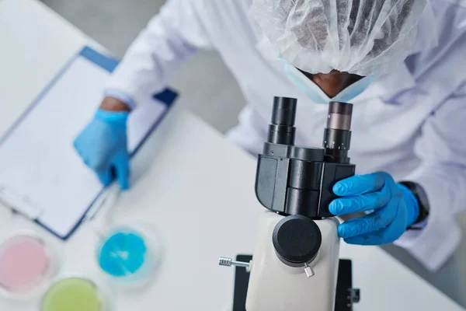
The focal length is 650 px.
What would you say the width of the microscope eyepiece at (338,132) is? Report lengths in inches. 1.2in
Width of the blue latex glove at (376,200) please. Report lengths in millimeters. 95mm
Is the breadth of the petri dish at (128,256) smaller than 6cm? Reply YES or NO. NO
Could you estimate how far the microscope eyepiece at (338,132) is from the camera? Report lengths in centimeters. 76.8cm
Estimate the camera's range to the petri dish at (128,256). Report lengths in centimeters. 93.1cm
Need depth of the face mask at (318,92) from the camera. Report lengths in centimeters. 83.9cm
